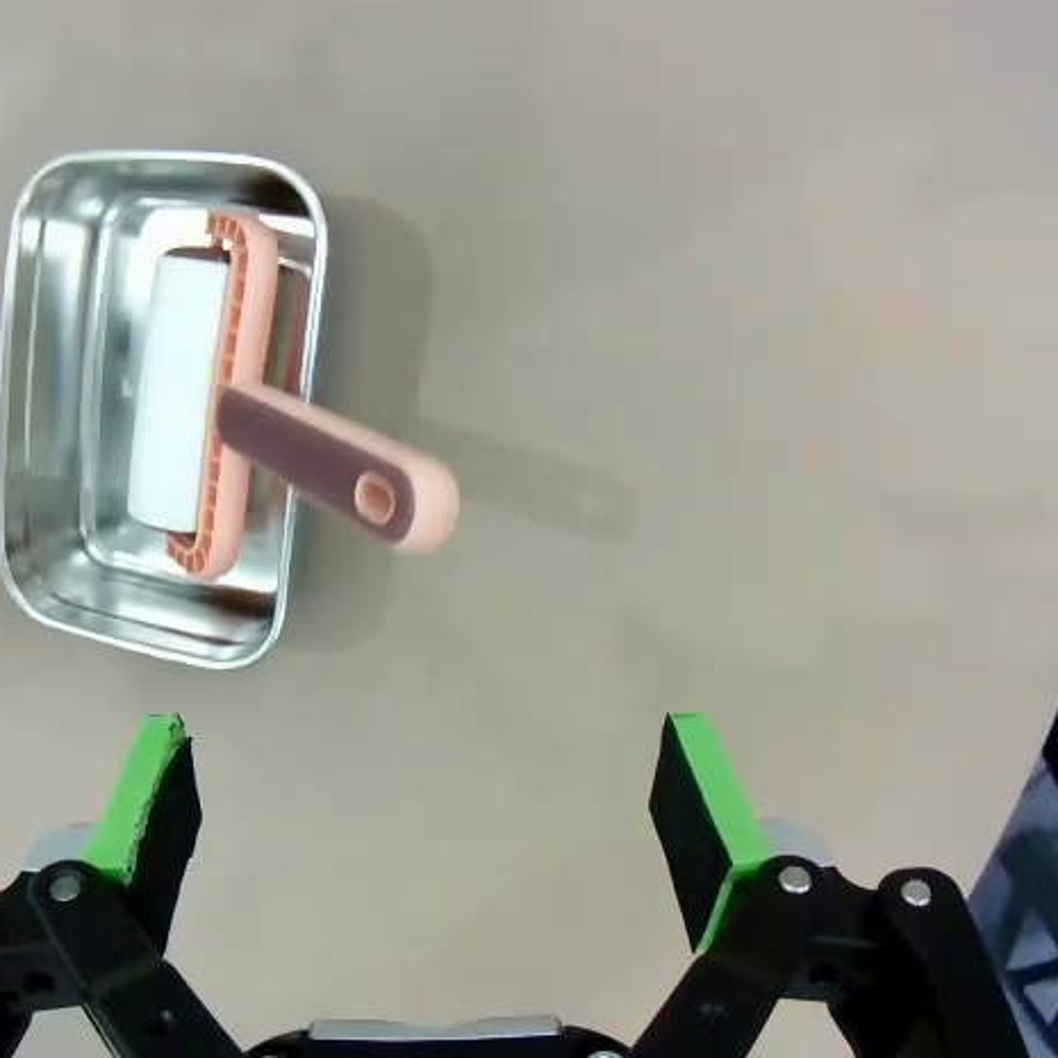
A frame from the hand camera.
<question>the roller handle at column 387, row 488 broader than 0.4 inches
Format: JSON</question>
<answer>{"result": true}</answer>
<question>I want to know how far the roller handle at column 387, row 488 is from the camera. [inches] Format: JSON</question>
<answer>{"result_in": 8.2}</answer>
